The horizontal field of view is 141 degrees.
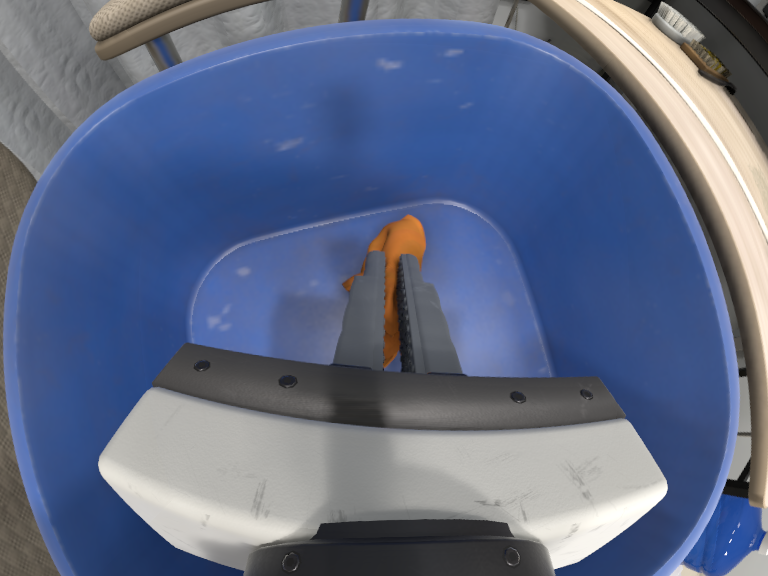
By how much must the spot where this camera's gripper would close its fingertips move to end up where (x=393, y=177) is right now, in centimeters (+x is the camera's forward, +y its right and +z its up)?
(1.3, 0.3, 6.9)

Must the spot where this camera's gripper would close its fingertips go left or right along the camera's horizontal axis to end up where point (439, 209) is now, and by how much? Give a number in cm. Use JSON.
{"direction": "right", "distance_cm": 4.3}

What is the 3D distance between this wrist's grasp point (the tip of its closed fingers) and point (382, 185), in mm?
67

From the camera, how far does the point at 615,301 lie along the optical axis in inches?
6.31

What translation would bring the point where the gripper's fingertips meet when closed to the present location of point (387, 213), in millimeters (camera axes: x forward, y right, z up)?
(43, -2, 49)

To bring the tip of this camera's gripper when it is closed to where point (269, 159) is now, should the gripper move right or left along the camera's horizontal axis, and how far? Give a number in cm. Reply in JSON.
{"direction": "left", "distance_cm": 7.5}

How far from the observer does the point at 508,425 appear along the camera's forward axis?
0.209 ft

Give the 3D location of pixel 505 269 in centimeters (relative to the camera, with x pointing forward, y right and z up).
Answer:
(24.6, 10.1, 1.5)

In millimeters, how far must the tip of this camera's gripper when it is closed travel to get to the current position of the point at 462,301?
67

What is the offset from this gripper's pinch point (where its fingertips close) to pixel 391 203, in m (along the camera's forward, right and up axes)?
(0.042, 0.002, 0.057)

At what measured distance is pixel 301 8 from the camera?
0.351 meters

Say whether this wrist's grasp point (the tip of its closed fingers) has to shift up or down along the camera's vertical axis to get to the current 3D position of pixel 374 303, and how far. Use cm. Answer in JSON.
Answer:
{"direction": "down", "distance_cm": 1.9}

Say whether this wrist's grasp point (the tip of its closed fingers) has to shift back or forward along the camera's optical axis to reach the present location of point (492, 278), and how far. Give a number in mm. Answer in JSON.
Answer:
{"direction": "forward", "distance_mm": 35}

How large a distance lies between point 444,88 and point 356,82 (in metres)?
0.053

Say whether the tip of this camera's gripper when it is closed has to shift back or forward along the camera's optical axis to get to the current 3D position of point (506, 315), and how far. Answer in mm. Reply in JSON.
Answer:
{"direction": "forward", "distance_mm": 28}

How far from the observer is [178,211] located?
17.5 centimetres

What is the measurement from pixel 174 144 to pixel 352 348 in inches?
5.92

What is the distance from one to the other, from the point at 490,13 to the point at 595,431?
699 millimetres

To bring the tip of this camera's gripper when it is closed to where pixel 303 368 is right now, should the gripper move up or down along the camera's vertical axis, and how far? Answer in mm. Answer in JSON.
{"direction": "down", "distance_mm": 33}

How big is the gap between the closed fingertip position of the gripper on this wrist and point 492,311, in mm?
91
